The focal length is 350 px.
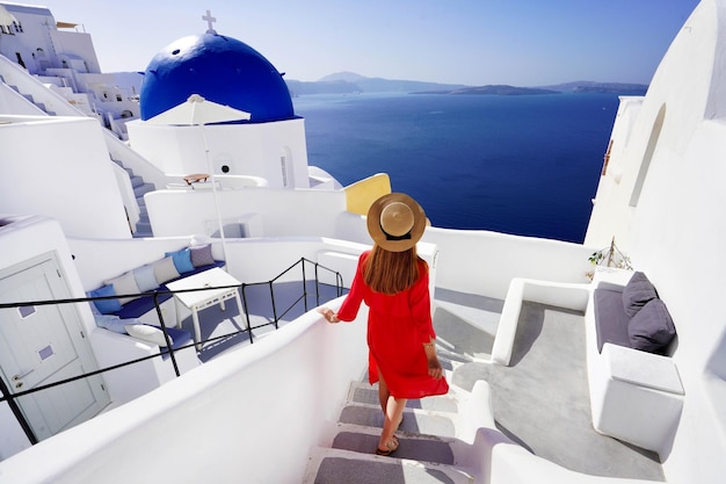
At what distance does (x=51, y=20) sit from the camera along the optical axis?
27078 millimetres

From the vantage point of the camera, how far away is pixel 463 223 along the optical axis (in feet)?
143

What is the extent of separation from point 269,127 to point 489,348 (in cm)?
1056

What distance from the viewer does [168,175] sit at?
447 inches

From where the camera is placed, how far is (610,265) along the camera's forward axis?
6637mm

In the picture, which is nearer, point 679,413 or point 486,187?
point 679,413

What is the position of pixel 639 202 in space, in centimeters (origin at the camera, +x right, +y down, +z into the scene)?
(484, -69, 614)

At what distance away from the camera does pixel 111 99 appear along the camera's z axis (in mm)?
24625

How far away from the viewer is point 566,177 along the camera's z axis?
59.4m

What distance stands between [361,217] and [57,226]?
6.29 metres

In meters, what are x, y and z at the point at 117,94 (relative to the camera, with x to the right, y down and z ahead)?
(-17.19, -10.32, 24.61)

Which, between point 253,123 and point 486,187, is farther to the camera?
point 486,187

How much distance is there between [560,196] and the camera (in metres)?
50.8

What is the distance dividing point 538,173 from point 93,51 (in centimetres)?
6384

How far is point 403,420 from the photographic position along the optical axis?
121 inches

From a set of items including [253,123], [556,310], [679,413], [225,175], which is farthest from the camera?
[253,123]

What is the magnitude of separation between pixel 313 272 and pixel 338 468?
499cm

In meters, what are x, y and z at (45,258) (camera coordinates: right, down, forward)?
(-3.52, 0.18, 3.89)

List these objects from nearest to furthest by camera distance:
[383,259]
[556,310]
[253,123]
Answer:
[383,259] → [556,310] → [253,123]

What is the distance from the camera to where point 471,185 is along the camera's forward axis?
58125 mm

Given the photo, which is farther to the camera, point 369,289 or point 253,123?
point 253,123

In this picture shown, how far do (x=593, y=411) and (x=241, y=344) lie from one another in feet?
14.9

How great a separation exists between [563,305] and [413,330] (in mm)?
4510
